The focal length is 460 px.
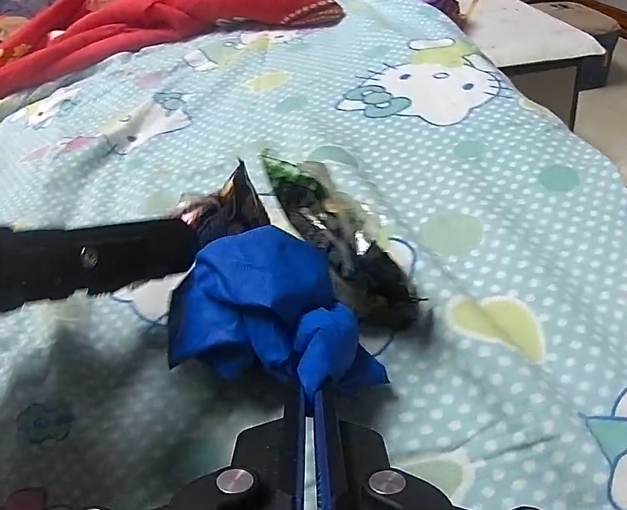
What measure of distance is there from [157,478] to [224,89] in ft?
0.876

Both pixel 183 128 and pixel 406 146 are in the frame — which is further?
pixel 183 128

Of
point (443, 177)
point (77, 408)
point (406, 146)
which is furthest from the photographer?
point (406, 146)

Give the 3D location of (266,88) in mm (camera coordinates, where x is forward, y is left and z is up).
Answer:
(304, 32, 117)

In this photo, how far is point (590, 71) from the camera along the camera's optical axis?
1.206 metres

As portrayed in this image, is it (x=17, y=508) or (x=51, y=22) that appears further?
(x=51, y=22)

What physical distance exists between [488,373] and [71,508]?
145 millimetres

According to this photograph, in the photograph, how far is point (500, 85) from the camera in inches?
9.87

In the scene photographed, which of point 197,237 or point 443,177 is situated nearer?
point 197,237

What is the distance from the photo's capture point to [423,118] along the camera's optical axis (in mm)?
241

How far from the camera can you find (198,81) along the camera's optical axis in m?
0.334

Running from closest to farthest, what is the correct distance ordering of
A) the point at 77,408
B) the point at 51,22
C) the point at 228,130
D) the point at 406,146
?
1. the point at 77,408
2. the point at 406,146
3. the point at 228,130
4. the point at 51,22

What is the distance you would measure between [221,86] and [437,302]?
9.52 inches

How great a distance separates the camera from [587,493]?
97 mm

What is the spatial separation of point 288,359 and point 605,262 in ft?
0.419

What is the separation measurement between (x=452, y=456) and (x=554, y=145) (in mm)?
165

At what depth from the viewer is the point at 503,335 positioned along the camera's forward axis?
13.8cm

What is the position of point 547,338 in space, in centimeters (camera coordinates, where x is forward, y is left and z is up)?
(13.7, -7.8, -2.7)

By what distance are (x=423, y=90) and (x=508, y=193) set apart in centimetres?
10.3

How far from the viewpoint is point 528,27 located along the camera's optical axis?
2.187 ft

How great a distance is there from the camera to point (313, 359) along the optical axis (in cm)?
11.4

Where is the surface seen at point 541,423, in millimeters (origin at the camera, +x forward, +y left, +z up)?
(115, -67, -48)

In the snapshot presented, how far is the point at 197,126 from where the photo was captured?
285 mm
